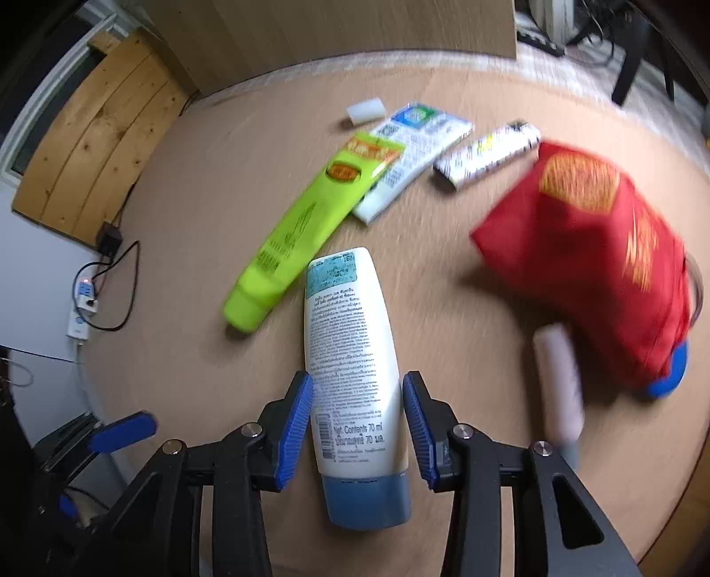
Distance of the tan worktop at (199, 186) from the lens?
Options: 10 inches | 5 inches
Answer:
10 inches
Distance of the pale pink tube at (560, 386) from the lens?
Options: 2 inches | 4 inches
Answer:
4 inches
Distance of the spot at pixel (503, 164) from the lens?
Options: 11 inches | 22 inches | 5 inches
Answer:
5 inches
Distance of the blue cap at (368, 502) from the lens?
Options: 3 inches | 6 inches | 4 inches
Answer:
4 inches
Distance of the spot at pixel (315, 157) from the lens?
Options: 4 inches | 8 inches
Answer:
8 inches
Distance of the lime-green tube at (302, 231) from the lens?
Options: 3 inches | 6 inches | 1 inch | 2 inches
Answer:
6 inches
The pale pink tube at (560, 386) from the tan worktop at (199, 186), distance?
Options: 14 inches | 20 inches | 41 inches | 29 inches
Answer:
14 inches
